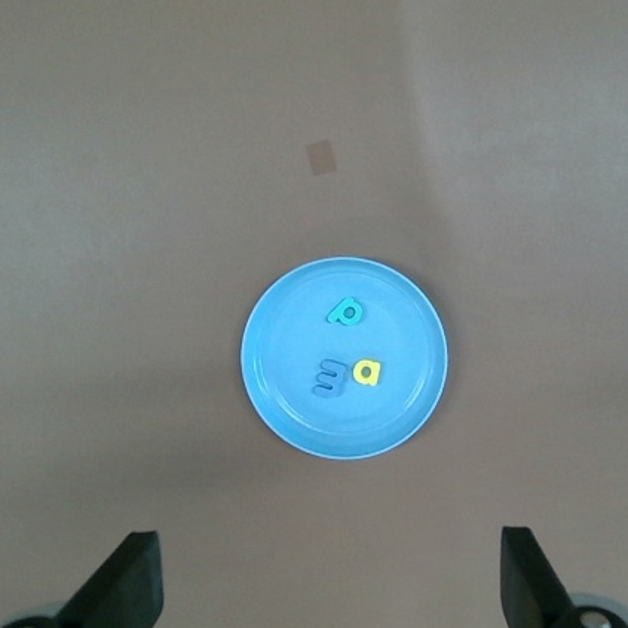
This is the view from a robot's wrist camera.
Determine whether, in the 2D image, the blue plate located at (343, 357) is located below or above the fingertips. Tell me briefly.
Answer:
In the 2D image, the blue plate located at (343, 357) is above the fingertips.
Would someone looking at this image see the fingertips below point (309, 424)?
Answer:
Yes.
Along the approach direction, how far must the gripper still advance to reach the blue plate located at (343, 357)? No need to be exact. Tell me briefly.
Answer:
Still 16 inches.
